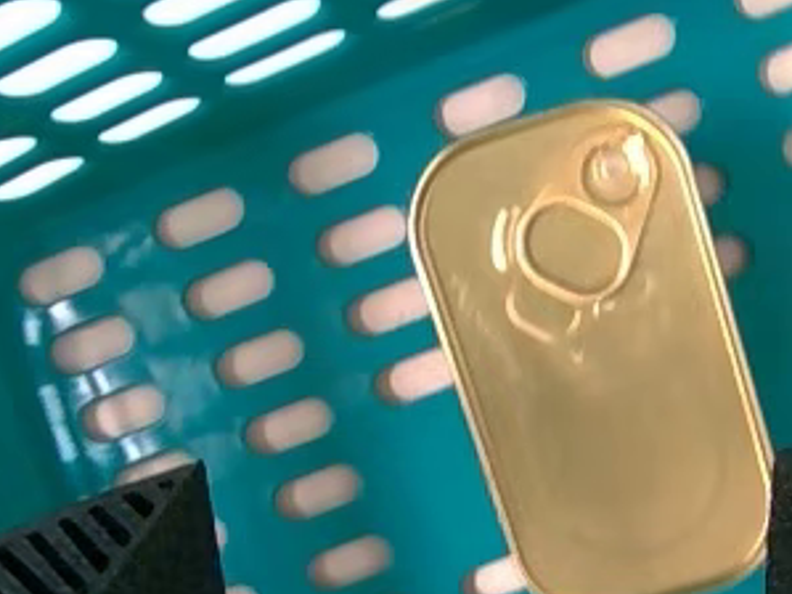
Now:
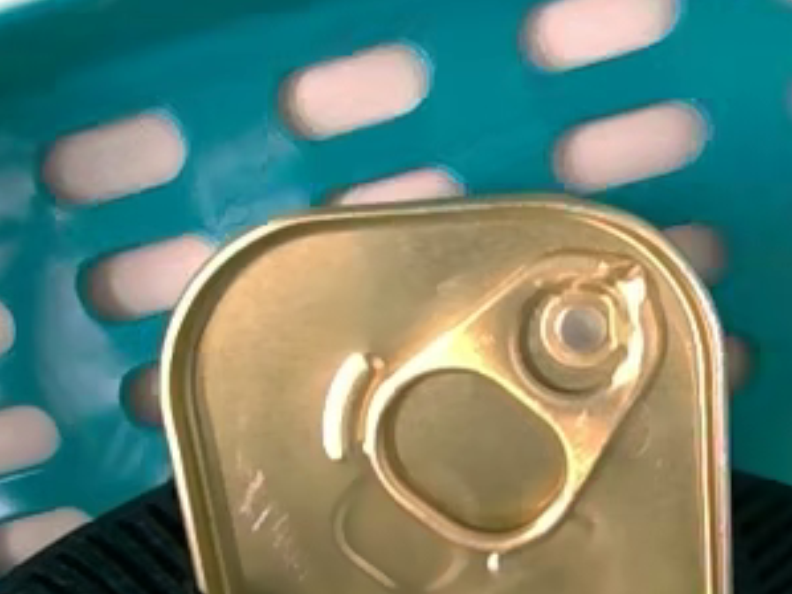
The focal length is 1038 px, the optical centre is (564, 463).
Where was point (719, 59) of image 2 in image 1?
[703, 59]
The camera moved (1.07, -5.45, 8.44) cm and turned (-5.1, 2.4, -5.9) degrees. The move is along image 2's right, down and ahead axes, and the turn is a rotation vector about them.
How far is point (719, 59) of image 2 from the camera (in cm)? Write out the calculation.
Match in image 1: (703, 59)
Lens distortion: small
With the camera's turn undone = (703, 59) rotated by (5.1, -2.4, 5.9) degrees = (711, -34)
Disparity in y = -34 - 59 = -93 px
Pixels from centre = -34 - 463 = -497 px
Depth = (focal length × move down - pixels from centre × move ahead) / disparity = (1038 × (-5.45) - (-497) × 8.44) / (-93) = (-5657.1 - (-4194.68)) / (-93) = -1462.42 / (-93) = 15.7 cm
